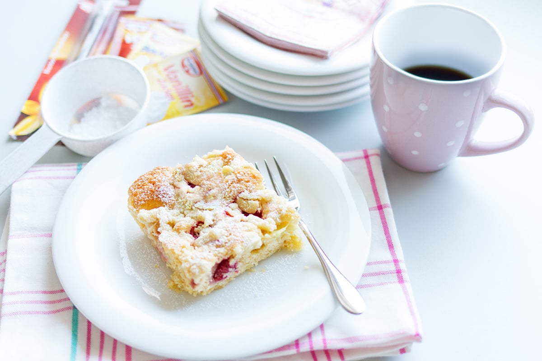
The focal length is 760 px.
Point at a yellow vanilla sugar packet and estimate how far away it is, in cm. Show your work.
Position in the image: (181, 87)
Endpoints: (150, 85), (225, 92)
Size in pixels = √((225 - 150)² + (92 - 85)²) = 75 px
Actual size ≈ 6.0 cm
Distance from the camera = focal length · actual size / size in pixels = 760 · 6.0 / 75 = 60.8 cm
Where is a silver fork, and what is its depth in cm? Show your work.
Position in the image: (329, 267)
Endpoints: (266, 160), (358, 314)
Size in pixels = √((358 - 266)² + (314 - 160)²) = 179 px
Actual size ≈ 11.0 cm
Distance from the camera = focal length · actual size / size in pixels = 760 · 11.0 / 179 = 46.7 cm
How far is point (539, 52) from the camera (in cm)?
63.9
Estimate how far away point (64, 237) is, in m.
0.491
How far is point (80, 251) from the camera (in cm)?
48.7
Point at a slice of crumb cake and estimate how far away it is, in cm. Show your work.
Position in the image: (212, 219)
Endpoints: (128, 204), (297, 233)
Size in pixels = √((297 - 128)² + (233 - 204)²) = 171 px
Actual size ≈ 11.0 cm
Distance from the camera = focal length · actual size / size in pixels = 760 · 11.0 / 171 = 48.9 cm
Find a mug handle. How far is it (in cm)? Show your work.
Position in the image: (507, 143)
Endpoints: (469, 156), (522, 100)
Size in pixels = √((522 - 469)² + (156 - 100)²) = 77 px
Actual size ≈ 5.1 cm
Distance from the camera = focal length · actual size / size in pixels = 760 · 5.1 / 77 = 50.3 cm
